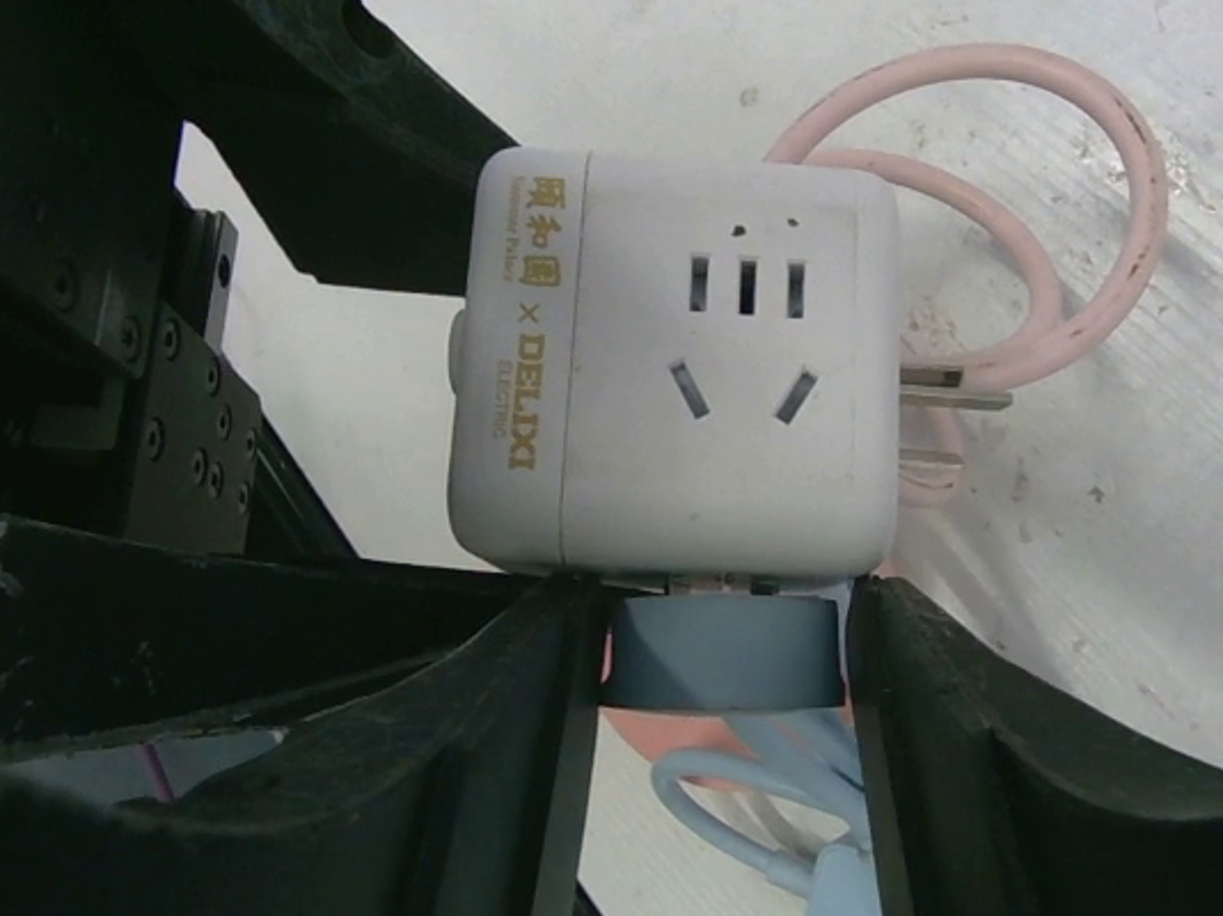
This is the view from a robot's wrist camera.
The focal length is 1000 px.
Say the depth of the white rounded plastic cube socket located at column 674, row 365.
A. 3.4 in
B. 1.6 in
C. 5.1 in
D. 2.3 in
C
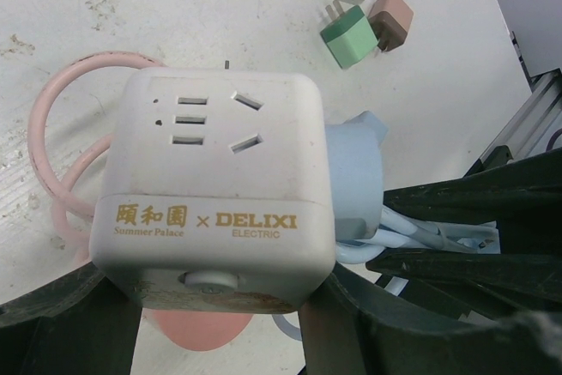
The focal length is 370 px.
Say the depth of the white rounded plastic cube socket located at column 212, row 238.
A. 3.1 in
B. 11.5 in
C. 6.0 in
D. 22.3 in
A
